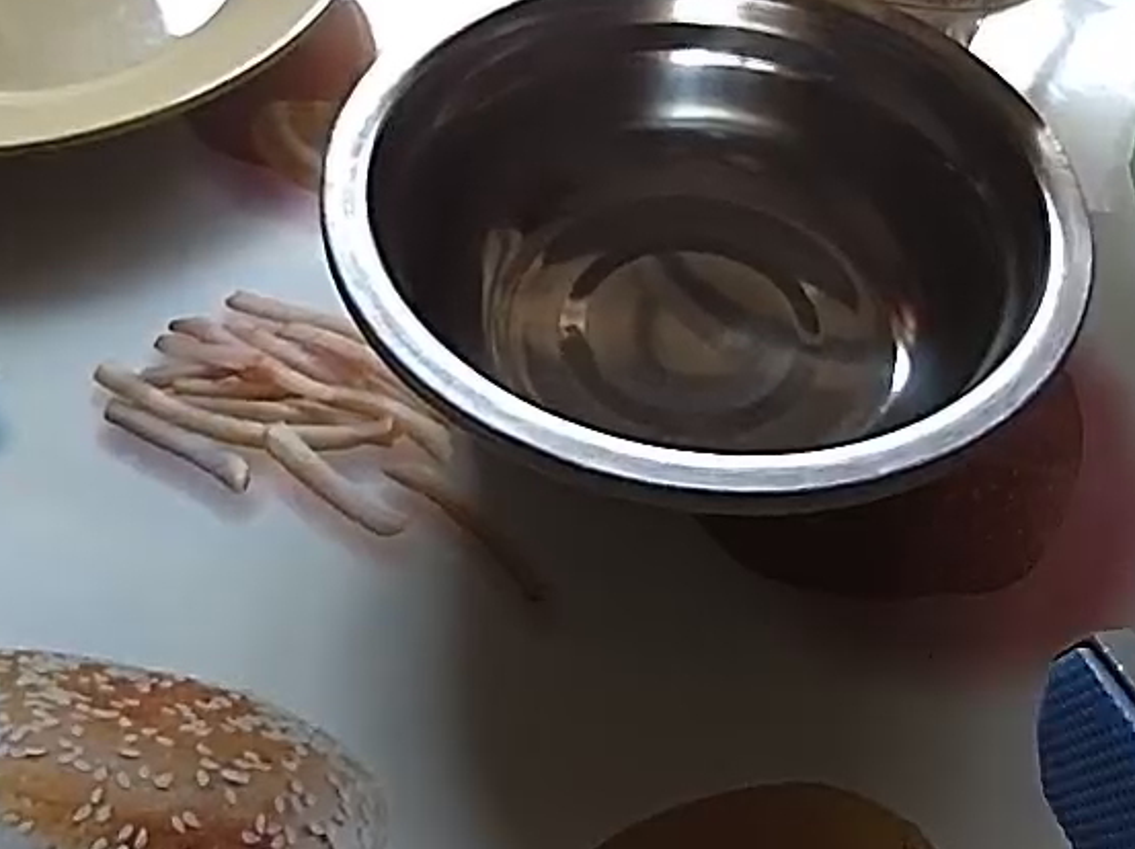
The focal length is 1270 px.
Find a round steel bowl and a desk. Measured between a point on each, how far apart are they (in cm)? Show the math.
Round steel bowl: at (709, 267), depth ≈ 24.2 cm
Desk: at (920, 692), depth ≈ 18.3 cm
Gap across the image ≈ 7.2 cm
Depth gap = 24.2 − 18.3 = 5.9 cm
Straight-line distance = √(gap across the image² + depth gap²) = √(7.2² + 5.9²) = 9.3 cm
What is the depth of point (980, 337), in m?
0.207
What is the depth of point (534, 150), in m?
0.245
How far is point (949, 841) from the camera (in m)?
0.165
